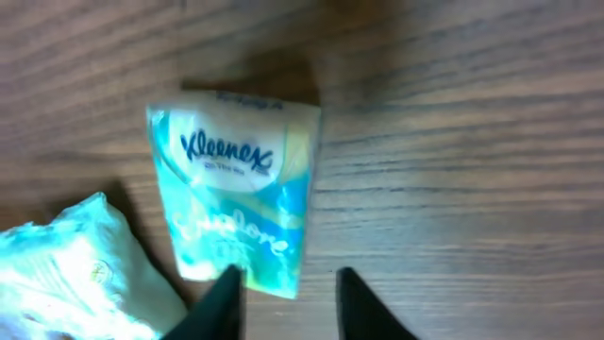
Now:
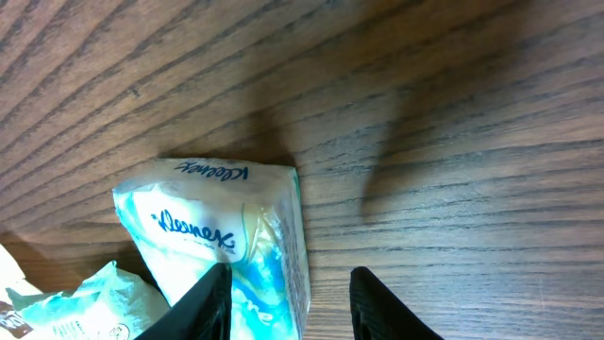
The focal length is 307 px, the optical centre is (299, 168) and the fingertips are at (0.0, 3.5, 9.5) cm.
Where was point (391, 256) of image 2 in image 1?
[391, 196]
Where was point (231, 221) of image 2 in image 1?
[273, 141]
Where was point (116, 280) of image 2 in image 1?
[102, 213]
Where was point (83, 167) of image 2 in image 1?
[87, 83]
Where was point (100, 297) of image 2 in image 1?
[83, 228]
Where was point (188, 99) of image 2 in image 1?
[238, 19]
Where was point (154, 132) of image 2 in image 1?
[190, 52]
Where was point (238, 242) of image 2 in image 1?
[275, 162]
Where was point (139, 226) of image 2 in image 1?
[166, 147]
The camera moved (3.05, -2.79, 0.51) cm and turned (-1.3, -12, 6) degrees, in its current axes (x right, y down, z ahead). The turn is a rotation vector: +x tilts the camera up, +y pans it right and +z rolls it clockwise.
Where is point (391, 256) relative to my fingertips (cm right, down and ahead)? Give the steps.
Same point in image 1: (391, 196)
Lens distortion: small
Without the rotation = (391, 196) rotated by (1.3, 12, -6) degrees = (469, 177)
Parallax in y = 177 - 256 = -79 px
Pixels from centre = 177 - 168 = 9 px
Depth = (focal length * move down - pixels from centre * move ahead) / parallax = (307 * (-2.79) - 9 * 0.51) / (-79) = (-856.53 - 4.59) / (-79) = -861.12 / (-79) = 10.9 cm
Right of the camera = (x - centre x) * depth / focal length = (391 - 299) * 10.9 / 307 = 3.3 cm
Down from the camera = (y - centre y) * depth / focal length = (256 - 168) * 10.9 / 307 = 3.1 cm
Offset = (right, down, depth) - fingertips = (3.3, 3.1, 10.9) - (0.0, 3.5, 9.5) = (3.3, -0.4, 1.4) cm
Would closing now pinch that exact spot? maybe
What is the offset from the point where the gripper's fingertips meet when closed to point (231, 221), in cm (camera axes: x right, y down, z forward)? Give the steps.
Same point in image 1: (273, 141)
Lens distortion: small
Without the rotation = (273, 141) rotated by (1.3, 12, -6) degrees = (334, 133)
Parallax in x = 334 - 231 = 103 px
Pixels from centre = 334 - 299 = 35 px
Depth = (focal length * move right - pixels from centre * move ahead) / parallax = (307 * 3.05 - 35 * 0.51) / 103 = (936.35 - 17.85) / 103 = 918.5 / 103 = 8.9 cm
Right of the camera = (x - centre x) * depth / focal length = (231 - 299) * 8.9 / 307 = -2.0 cm
Down from the camera = (y - centre y) * depth / focal length = (221 - 168) * 8.9 / 307 = 1.5 cm
Offset = (right, down, depth) - fingertips = (-2.0, 1.5, 8.9) - (0.0, 3.5, 9.5) = (-2.0, -2.0, -0.6) cm
Would closing now pinch that exact spot? no
